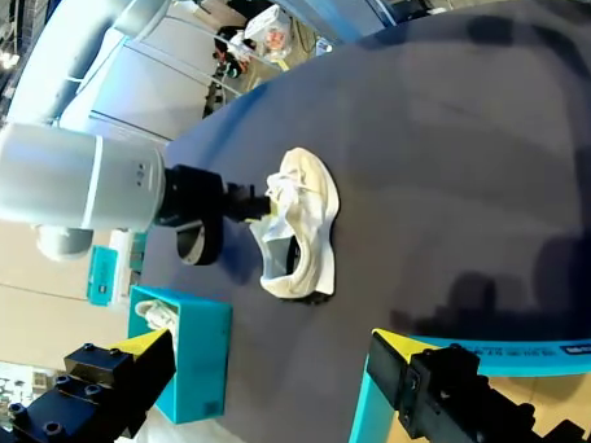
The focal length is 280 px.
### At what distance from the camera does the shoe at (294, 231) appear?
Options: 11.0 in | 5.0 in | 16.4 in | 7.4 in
16.4 in

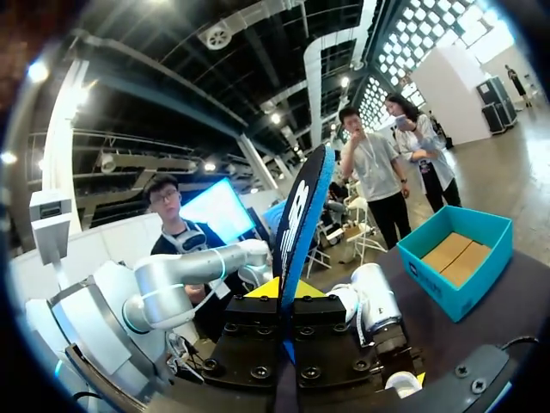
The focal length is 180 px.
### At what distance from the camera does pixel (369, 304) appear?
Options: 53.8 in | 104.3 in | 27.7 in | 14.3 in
14.3 in

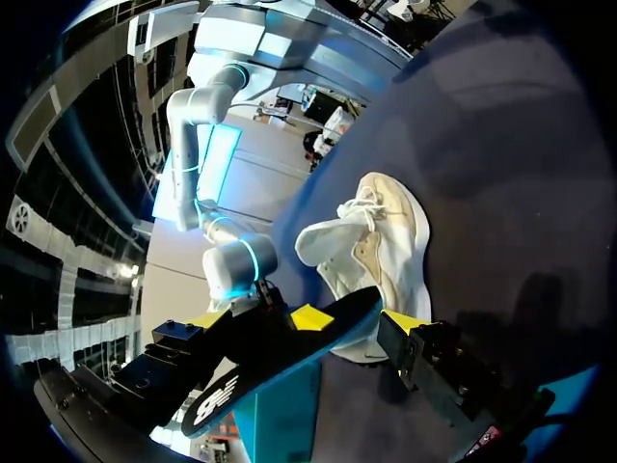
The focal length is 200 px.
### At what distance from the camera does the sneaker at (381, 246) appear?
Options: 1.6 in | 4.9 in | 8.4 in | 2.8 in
8.4 in

